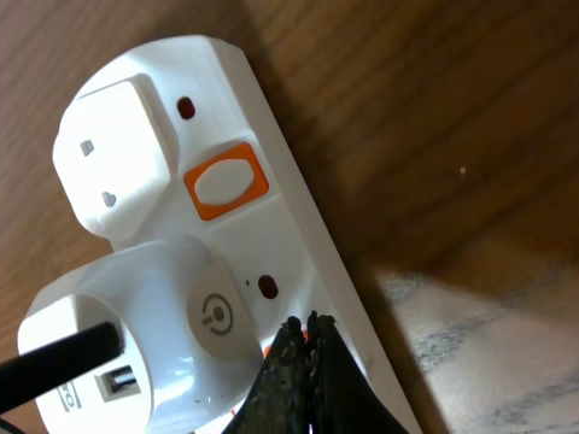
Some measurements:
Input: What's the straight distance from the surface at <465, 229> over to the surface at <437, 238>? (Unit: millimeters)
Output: It comes to 8 mm.
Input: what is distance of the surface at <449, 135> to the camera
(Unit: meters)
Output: Estimated at 0.103 m.
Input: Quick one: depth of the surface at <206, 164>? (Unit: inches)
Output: Close to 4.3 in.
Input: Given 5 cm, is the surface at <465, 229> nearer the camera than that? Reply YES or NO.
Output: NO
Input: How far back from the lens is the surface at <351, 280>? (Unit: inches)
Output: Roughly 4.8 in from the viewpoint.
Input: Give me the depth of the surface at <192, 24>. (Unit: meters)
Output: Depth: 0.135 m.
